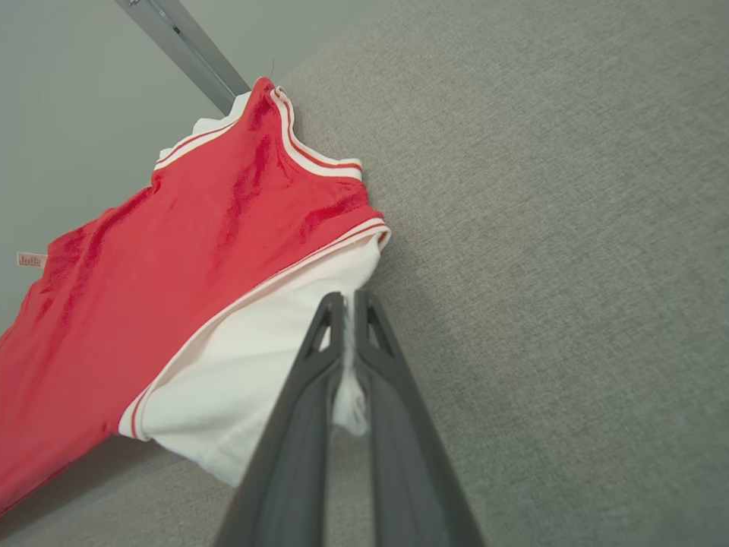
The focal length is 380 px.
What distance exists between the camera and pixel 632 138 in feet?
0.585

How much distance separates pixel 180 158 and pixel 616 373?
1.100 ft

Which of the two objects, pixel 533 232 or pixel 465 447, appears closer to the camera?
pixel 465 447

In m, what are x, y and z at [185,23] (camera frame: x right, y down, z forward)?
(-0.290, -0.409, 0.577)

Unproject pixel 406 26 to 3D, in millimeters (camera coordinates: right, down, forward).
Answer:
(36, -207, 313)

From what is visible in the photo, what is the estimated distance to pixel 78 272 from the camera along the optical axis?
0.311 m

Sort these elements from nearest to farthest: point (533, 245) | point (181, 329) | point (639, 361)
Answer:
point (639, 361), point (533, 245), point (181, 329)

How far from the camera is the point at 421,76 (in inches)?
10.45

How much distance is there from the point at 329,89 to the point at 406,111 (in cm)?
9.9

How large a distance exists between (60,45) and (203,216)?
1.786 feet

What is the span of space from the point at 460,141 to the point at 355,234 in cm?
8.9

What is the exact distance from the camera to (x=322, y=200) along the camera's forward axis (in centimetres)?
21.7

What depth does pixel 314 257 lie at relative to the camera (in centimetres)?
18.6

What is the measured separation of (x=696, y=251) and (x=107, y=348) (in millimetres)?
336

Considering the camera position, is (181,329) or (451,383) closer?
(451,383)

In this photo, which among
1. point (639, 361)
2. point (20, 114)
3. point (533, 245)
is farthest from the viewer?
point (20, 114)

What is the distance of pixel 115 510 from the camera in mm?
204

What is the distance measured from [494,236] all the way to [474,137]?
0.223 ft

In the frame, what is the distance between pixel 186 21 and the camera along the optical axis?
57.6 centimetres

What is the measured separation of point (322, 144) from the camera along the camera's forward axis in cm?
27.6

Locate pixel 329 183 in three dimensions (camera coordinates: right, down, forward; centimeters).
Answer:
(-2.1, -5.4, 22.3)

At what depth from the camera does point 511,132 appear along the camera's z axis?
209 millimetres
